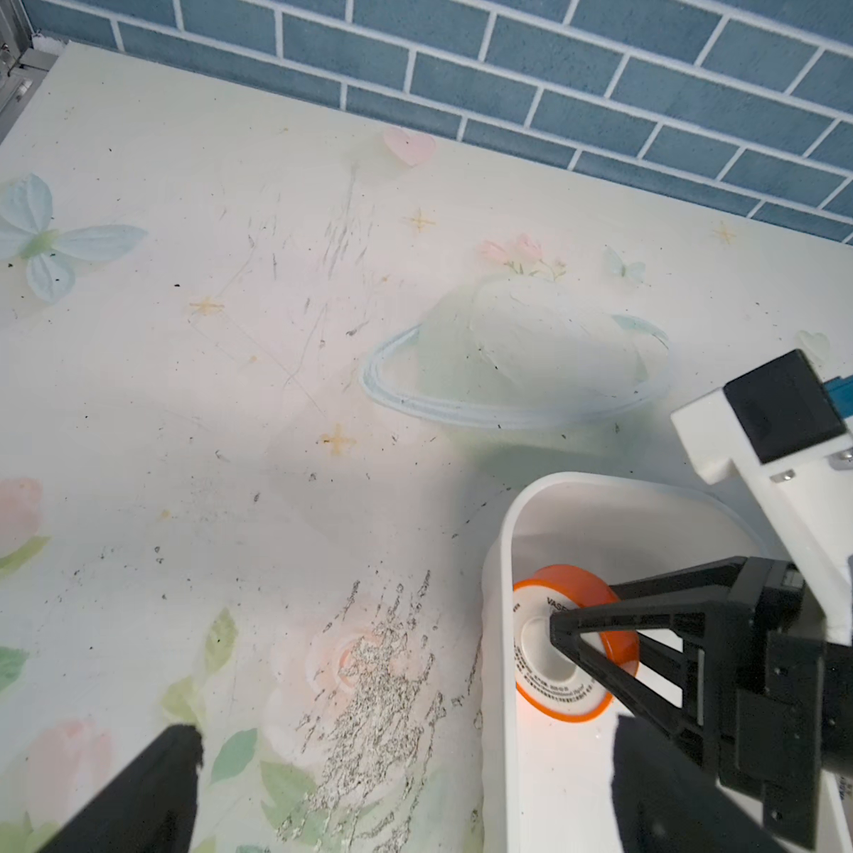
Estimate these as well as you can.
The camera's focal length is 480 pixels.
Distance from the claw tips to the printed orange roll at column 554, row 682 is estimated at 0.19 metres.
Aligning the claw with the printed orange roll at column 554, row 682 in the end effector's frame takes 0.08 metres right and 0.13 metres down.
